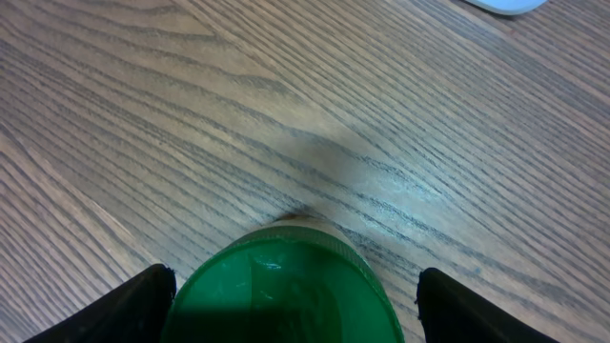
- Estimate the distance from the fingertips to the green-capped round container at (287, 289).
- 0.7 in
